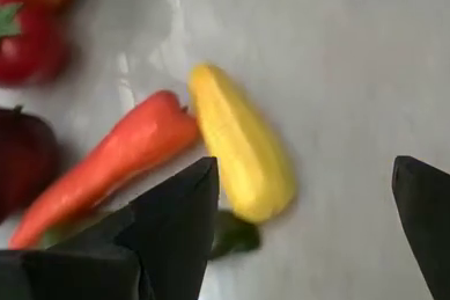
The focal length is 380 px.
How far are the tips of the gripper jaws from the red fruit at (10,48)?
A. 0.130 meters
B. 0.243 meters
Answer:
B. 0.243 meters
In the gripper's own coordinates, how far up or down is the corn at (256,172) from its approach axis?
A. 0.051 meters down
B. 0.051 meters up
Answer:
A. 0.051 meters down
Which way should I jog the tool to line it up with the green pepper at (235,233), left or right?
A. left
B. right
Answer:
A. left
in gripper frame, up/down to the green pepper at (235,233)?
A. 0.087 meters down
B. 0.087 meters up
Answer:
A. 0.087 meters down
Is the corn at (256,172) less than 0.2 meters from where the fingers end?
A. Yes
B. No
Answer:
A. Yes
